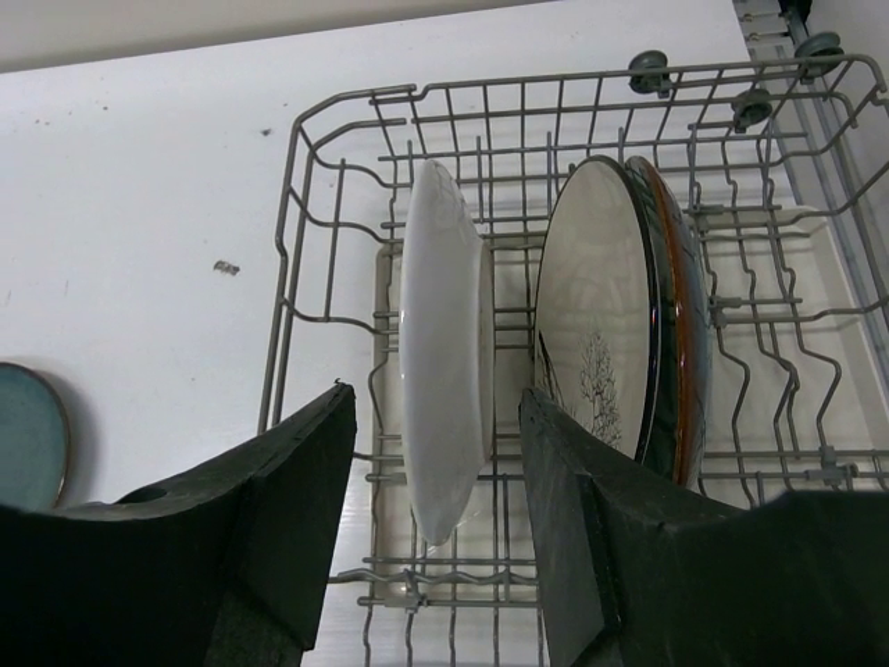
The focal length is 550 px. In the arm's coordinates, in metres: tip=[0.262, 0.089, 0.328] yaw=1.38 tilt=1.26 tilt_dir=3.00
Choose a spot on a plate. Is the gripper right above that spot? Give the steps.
Plate: at (446, 318)
Spot straight below the gripper: (487, 471)
Error right in the picture ≈ -0.010 m
Error up in the picture ≈ 0.056 m
Picture right, in the arm's axes = (cos(yaw), sin(yaw)) = (cos(1.38), sin(1.38)) = (0.190, 0.982)
Picture up, in the arm's axes = (-sin(yaw), cos(yaw)) = (-0.982, 0.190)
Move = error right × picture right + error up × picture up = -0.010 × (0.190, 0.982) + 0.056 × (-0.982, 0.190) = (-0.057, 0.001) m
Goal = tip + move = (0.262, 0.089) + (-0.057, 0.001) = (0.205, 0.090) m
Distance to move = √((-0.057)² + 0.001²) = 0.057 m
Lined up (within 0.02 m)? 0.057 ≥ 0.02, so no
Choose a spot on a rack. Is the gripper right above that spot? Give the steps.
Rack: at (742, 138)
Spot straight below the gripper: (487, 471)
Error right in the picture ≈ 0.210 m
Error up in the picture ≈ 0.282 m
Picture right, in the arm's axes = (cos(yaw), sin(yaw)) = (cos(1.38), sin(1.38)) = (0.190, 0.982)
Picture up, in the arm's axes = (-sin(yaw), cos(yaw)) = (-0.982, 0.190)
Move = error right × picture right + error up × picture up = 0.210 × (0.190, 0.982) + 0.282 × (-0.982, 0.190) = (-0.237, 0.260) m
Goal = tip + move = (0.262, 0.089) + (-0.237, 0.260) = (0.025, 0.349) m
Distance to move = √((-0.237)² + 0.260²) = 0.352 m
Lined up (within 0.02 m)? 0.352 ≥ 0.02, so no
